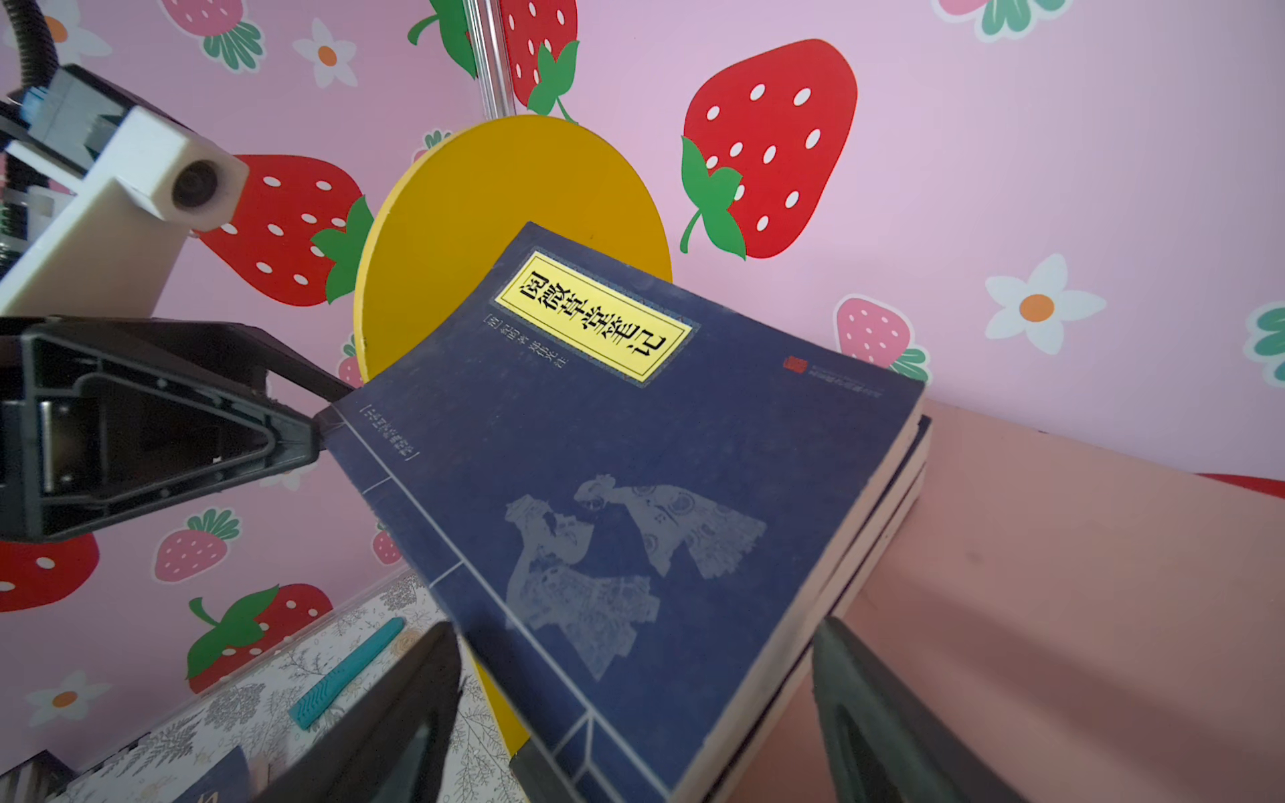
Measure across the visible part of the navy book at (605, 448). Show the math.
Physical span ≈ 12.6 cm
Opposite edges: (488, 670), (689, 292)
Span in pixels = √((689 − 488)² + (670 − 292)²) = 428 px
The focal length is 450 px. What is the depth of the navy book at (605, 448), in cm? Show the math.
Distance from the camera = focal length × physical span ÷ span in pixels = 450 × 12.6 ÷ 428 = 13.2 cm
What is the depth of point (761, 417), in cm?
13.0
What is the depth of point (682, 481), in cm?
11.9
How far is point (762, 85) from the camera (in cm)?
39.8
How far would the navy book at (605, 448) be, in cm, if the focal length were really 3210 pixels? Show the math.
Distance from the camera = focal length × physical span ÷ span in pixels = 3210 × 12.6 ÷ 428 = 94.5 cm
